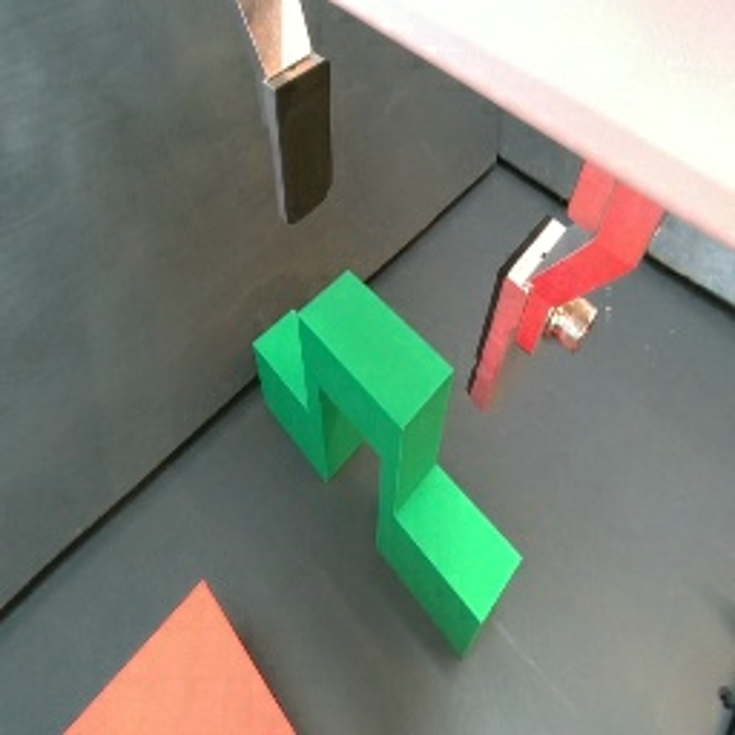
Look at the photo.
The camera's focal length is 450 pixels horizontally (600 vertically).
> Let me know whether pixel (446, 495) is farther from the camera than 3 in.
yes
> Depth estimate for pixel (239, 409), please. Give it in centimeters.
29.0 cm
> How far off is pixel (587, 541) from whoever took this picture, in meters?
0.248 m
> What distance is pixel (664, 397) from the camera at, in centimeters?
29.5 cm
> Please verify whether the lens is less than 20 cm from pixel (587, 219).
yes
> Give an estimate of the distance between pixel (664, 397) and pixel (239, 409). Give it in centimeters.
27.9 cm
